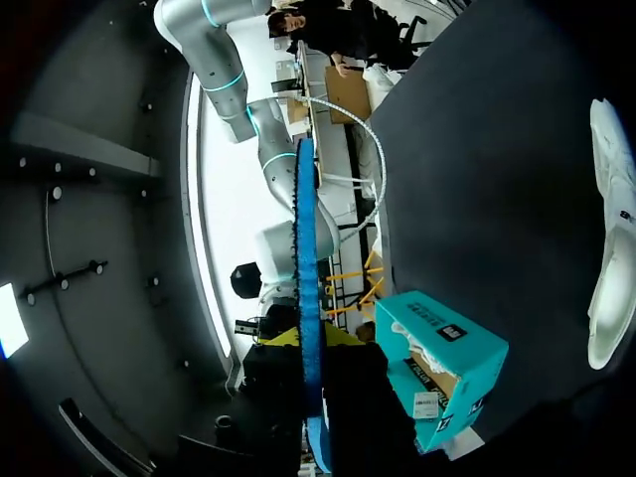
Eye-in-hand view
The insole at (306,229) appears at a camera distance of 0.07 meters.
Between the spot at (161,210) and the spot at (237,272), the object deeper in the scene is the spot at (161,210).
Measured from the camera, the spot at (191,402) is 2.26 meters away.
The depth of the spot at (432,231) is 0.52 meters.
